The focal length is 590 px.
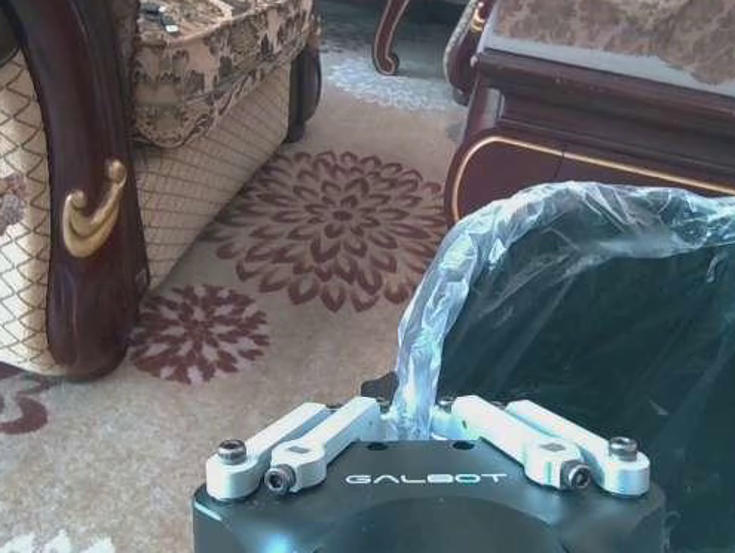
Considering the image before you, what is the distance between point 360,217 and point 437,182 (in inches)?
10.20

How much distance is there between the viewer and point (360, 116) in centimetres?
162.5

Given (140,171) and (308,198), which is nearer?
(140,171)

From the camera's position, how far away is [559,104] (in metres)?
0.601

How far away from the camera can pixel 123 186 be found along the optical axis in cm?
70.6

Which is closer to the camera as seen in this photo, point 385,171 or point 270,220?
point 270,220

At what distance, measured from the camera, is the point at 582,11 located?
30.09 inches

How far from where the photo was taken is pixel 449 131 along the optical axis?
5.315 ft

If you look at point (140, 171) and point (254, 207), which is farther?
point (254, 207)

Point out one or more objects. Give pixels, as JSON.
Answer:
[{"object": "thin plastic liner", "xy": [523, 234]}]

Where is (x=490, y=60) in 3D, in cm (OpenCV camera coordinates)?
(12.2, -21.3, 56.7)

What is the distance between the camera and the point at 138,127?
0.745 m

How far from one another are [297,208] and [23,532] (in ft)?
2.451

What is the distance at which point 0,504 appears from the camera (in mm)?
675

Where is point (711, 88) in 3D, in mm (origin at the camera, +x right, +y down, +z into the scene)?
(338, -184, 558)

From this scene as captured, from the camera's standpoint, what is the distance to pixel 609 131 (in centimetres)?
60.8

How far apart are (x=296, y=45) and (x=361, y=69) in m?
0.931

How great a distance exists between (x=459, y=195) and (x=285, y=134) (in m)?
0.751
